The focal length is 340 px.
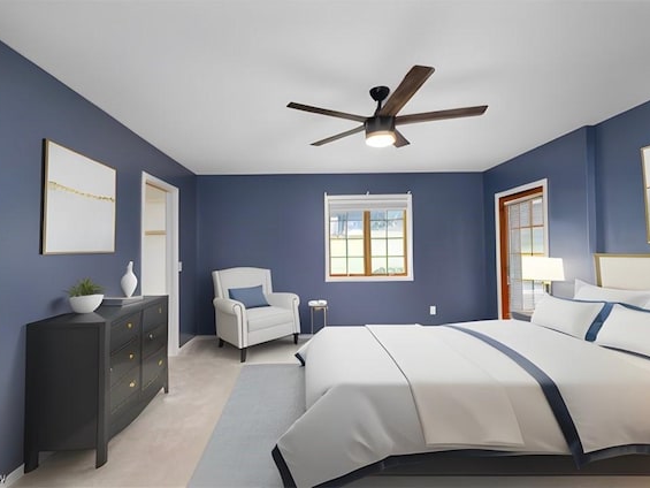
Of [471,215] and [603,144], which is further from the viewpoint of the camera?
[471,215]

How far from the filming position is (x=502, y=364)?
6.76ft

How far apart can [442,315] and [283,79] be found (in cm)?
410

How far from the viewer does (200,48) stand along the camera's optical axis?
1908 mm

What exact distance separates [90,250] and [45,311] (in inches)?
22.8

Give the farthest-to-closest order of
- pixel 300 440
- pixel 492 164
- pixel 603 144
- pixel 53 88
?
pixel 492 164, pixel 603 144, pixel 53 88, pixel 300 440

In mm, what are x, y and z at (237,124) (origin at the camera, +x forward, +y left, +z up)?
(3060, 807, 1094)

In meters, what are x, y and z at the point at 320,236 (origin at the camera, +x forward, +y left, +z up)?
(5.03, 0.08, 0.11)

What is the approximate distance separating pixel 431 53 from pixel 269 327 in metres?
3.19

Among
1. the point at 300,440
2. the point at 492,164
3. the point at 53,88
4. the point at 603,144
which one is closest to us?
the point at 300,440

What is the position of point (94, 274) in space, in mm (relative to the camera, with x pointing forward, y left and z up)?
(2611, 1832, -242)

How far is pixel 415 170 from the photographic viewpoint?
16.6 ft

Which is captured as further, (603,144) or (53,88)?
(603,144)

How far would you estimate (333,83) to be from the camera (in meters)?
2.33

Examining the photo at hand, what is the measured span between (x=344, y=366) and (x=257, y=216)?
3348mm

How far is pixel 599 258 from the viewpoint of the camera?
3200mm

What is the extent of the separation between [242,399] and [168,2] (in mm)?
2740

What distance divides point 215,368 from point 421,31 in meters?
3.45

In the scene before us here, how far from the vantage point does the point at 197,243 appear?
492 centimetres

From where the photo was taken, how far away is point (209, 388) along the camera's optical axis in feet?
9.98

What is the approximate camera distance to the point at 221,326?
412 centimetres

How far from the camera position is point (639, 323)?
2.25 metres
